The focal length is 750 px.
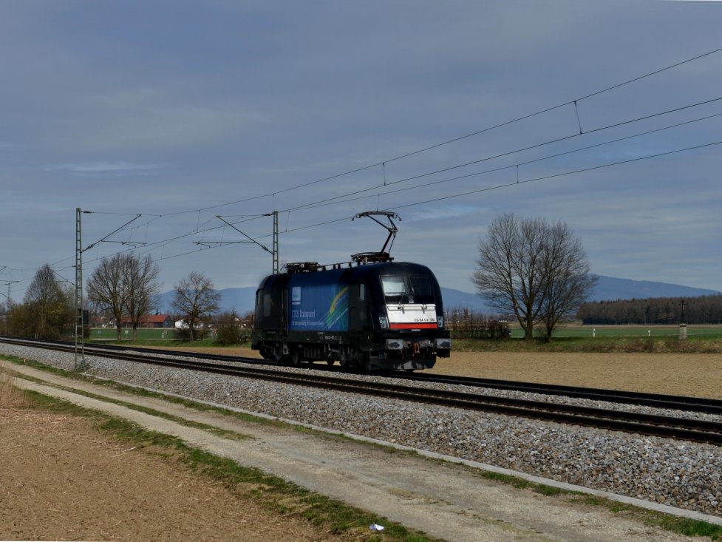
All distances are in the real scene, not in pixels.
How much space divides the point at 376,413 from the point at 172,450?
5504 millimetres

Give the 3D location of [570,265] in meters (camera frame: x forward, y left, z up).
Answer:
(71.36, -19.95, 0.55)

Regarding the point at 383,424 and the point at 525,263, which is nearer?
the point at 383,424

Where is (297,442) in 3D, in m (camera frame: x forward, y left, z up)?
(14.90, 1.27, -3.42)

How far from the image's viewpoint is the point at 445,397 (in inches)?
821

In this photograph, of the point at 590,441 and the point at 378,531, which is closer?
the point at 378,531

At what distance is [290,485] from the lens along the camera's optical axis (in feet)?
36.0

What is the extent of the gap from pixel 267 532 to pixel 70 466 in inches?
207

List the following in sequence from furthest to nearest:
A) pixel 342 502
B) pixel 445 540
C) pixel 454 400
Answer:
pixel 454 400
pixel 342 502
pixel 445 540

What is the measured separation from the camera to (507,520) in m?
9.03

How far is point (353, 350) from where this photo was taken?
29.9 meters

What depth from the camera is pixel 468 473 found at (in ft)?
39.0

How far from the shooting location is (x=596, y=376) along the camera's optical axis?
110ft

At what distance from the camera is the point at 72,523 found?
9002 millimetres

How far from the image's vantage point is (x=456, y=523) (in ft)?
29.1

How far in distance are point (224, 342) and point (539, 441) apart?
62.3 m

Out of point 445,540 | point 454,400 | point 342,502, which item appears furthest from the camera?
point 454,400

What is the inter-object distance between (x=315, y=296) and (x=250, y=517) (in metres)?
22.9

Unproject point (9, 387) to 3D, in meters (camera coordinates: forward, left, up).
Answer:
(22.35, 10.54, -3.50)

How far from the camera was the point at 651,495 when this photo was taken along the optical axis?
10871 millimetres

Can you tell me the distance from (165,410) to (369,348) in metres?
9.39

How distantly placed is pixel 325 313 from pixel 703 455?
816 inches
